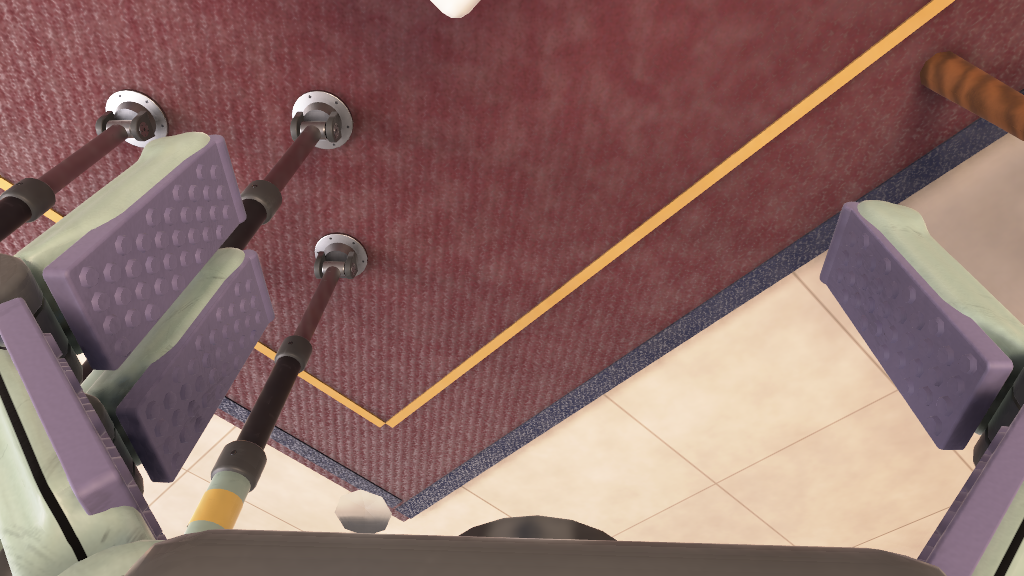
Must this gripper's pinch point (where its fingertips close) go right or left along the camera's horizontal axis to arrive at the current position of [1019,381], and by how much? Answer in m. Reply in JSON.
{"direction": "right", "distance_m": 0.065}

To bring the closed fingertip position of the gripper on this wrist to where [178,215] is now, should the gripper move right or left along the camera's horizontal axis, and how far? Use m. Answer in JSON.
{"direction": "left", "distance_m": 0.062}

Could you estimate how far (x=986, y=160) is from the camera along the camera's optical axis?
1009 mm

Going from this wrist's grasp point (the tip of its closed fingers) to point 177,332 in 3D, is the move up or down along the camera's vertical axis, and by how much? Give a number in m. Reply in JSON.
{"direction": "down", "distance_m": 0.019}

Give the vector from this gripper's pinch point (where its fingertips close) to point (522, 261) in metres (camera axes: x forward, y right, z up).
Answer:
(1.001, 0.014, 0.037)

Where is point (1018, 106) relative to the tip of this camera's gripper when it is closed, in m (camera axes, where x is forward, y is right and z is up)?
(0.617, 0.596, 0.204)

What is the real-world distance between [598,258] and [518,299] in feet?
0.562

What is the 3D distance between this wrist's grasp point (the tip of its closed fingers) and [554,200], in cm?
94.1

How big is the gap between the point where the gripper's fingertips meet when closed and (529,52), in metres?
0.858

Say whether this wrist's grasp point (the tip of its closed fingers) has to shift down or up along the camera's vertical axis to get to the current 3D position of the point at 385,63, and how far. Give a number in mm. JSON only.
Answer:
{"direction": "up", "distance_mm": 323}

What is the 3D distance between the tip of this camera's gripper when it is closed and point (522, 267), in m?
1.009

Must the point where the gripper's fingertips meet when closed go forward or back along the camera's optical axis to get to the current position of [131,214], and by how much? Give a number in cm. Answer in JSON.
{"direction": "back", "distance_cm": 3.7}

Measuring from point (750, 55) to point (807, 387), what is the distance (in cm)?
72.1

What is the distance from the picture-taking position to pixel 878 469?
1446 mm

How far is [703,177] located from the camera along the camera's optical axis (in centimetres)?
102.3

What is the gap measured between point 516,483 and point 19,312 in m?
1.520

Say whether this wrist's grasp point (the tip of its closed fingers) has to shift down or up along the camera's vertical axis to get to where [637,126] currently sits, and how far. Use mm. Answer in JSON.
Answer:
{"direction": "up", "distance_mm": 240}

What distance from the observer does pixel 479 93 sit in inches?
37.80

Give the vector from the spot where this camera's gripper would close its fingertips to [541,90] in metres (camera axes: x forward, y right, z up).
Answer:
(0.822, 0.039, 0.288)

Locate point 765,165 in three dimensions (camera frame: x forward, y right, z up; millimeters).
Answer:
(1011, 406, 196)
